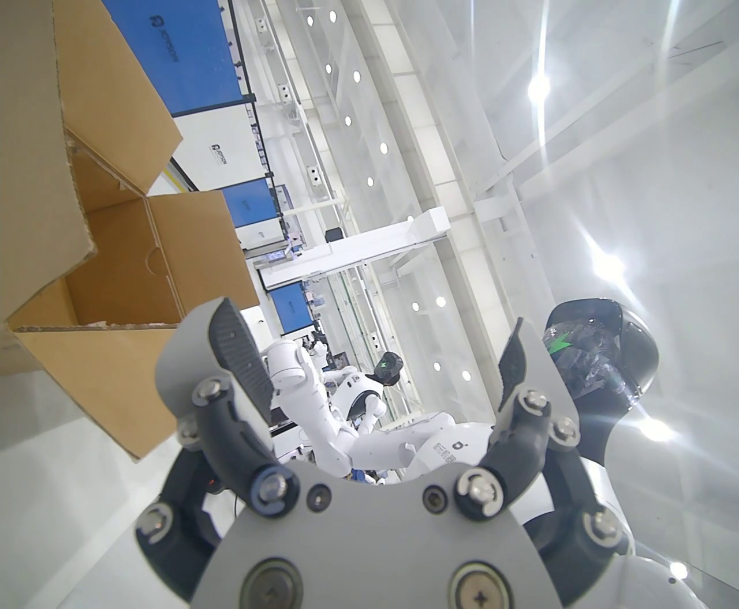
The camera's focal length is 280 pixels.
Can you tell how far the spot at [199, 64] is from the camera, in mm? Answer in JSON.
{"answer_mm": 2052}
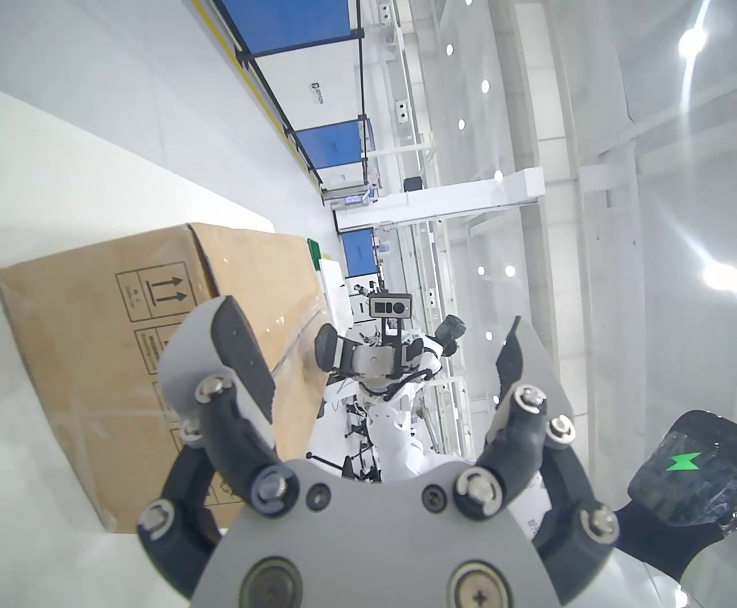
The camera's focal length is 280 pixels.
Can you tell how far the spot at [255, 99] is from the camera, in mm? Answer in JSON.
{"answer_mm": 2658}
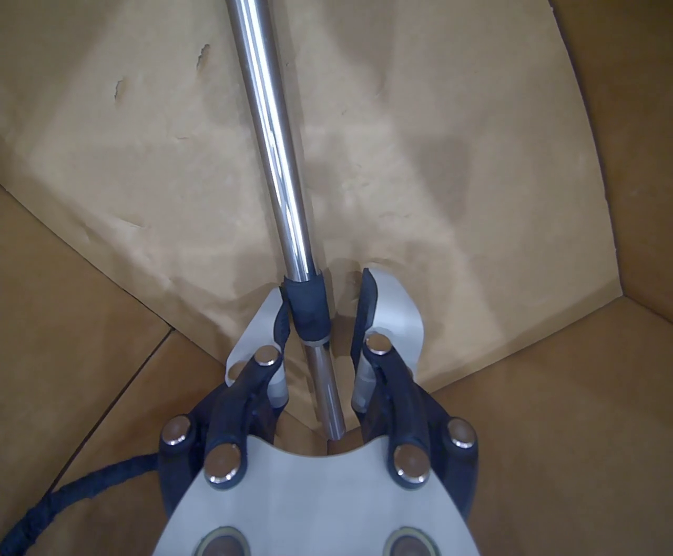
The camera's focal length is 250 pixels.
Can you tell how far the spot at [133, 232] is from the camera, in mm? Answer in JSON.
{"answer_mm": 120}
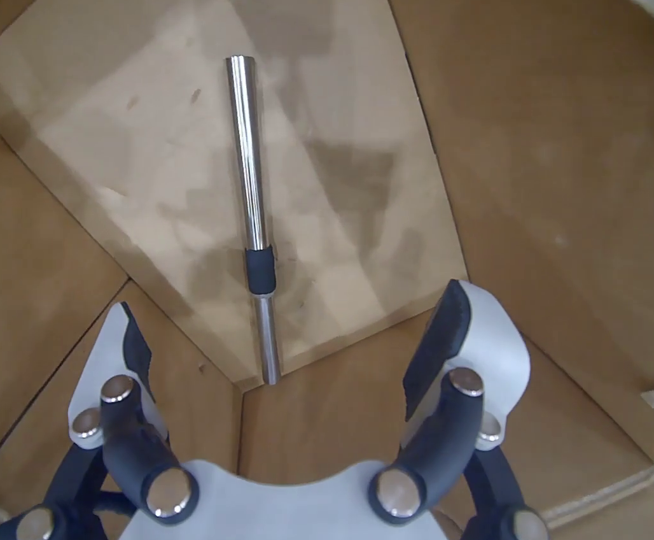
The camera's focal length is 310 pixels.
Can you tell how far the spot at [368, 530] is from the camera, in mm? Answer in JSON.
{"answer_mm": 52}
